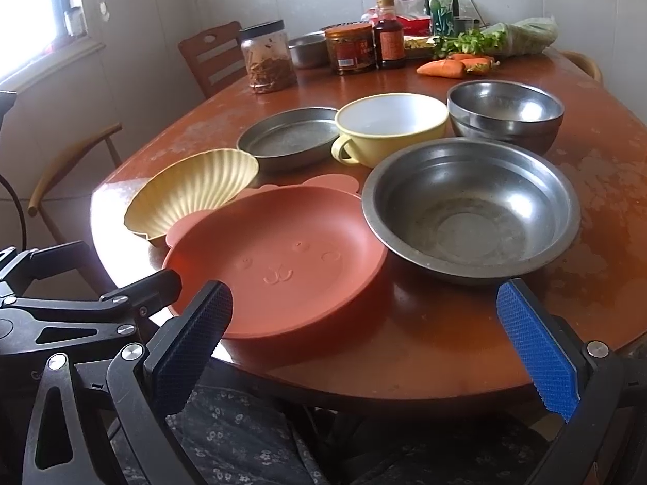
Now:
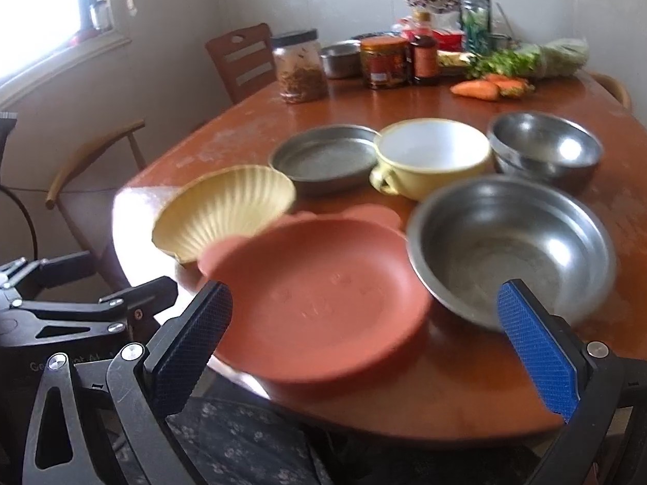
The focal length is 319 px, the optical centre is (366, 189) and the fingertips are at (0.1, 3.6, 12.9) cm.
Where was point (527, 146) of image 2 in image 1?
[486, 110]
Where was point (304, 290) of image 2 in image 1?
[265, 257]
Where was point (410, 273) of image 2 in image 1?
[367, 232]
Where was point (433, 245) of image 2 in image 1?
[390, 206]
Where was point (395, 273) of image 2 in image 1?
[353, 233]
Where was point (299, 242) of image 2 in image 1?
[260, 212]
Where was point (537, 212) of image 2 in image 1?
[496, 170]
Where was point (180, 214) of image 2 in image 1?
[151, 199]
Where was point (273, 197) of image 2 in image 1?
[240, 176]
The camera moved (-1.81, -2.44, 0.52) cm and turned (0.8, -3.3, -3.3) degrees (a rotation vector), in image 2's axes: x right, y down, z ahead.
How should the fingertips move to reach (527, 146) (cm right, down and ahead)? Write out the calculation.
Match in image 1: (486, 110)
Lens distortion: large, but it mostly cancels out here
With the camera's turn undone = (486, 110) rotated by (-0.8, 3.3, 3.3) degrees = (511, 121)
Shift in y = 121 - 146 = -25 px
Pixels from centre = 121 - 189 = -68 px
Depth = (focal length × move down - pixels from centre × move ahead) / shift = (319 × (-2.44) - (-68) × 0.52) / (-25) = (-778.36 - (-35.36)) / (-25) = -743 / (-25) = 29.7 cm
Right of the camera ≈ 16.6 cm
Down from the camera ≈ -4.5 cm
Offset = (right, down, depth) - fingertips = (16.6, -4.5, 29.7) - (0.1, 3.6, 12.9) = (16.5, -8.1, 16.8) cm
Between the fingers? no
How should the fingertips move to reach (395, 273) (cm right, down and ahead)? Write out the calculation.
Match in image 1: (353, 233)
Lens distortion: small
With the camera's turn undone = (353, 233) rotated by (-0.8, 3.3, 3.3) degrees = (369, 237)
Shift in y = 237 - 273 = -36 px
Pixels from centre = 237 - 189 = 48 px
Depth = (focal length × move down - pixels from centre × move ahead) / shift = (319 × (-2.44) - 48 × 0.52) / (-36) = (-778.36 - 24.96) / (-36) = -803.32 / (-36) = 22.3 cm
Right of the camera = (x - centre x) × depth / focal length = (395 - 366) × 22.3 / 319 = 2.0 cm
Down from the camera = (y - centre y) × depth / focal length = (273 - 189) × 22.3 / 319 = 5.9 cm
Offset = (right, down, depth) - fingertips = (2.0, 5.9, 22.3) - (0.1, 3.6, 12.9) = (1.9, 2.3, 9.4) cm
Between the fingers? no
